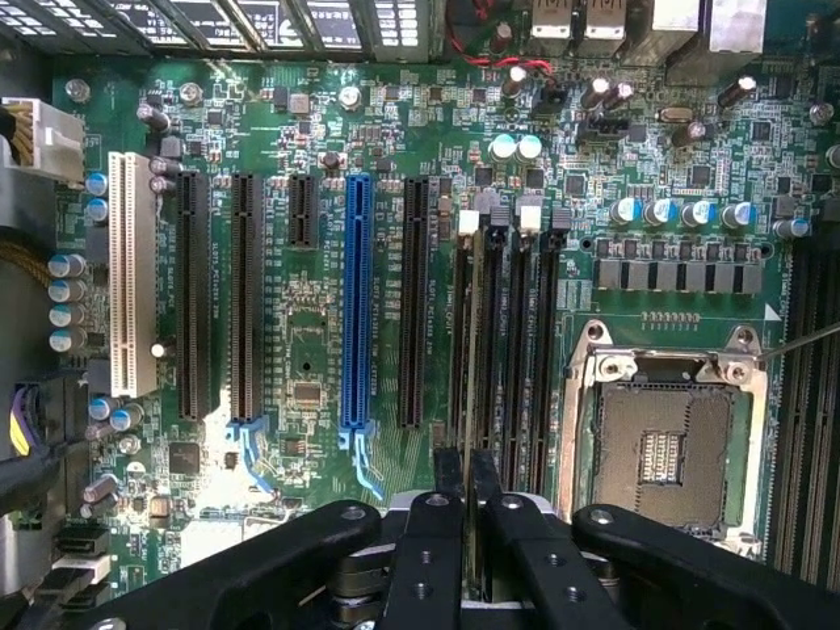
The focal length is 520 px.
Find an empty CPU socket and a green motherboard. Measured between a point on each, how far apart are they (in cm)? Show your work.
Empty CPU socket: pixel (663, 453), depth ≈ 19.4 cm
Green motherboard: pixel (303, 340), depth ≈ 19.3 cm
Difference in the image plane ≈ 14.2 cm
Depth difference = 19.4 − 19.3 = 0.1 cm
Total distance = √(difference in the image plane² + depth difference²) = √(14.2² + 0.1²) = 14.2 cm
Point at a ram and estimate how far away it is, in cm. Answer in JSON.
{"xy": [469, 356], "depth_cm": 17.9}
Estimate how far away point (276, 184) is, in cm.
18.8
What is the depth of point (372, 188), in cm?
18.4
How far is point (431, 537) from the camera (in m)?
0.096
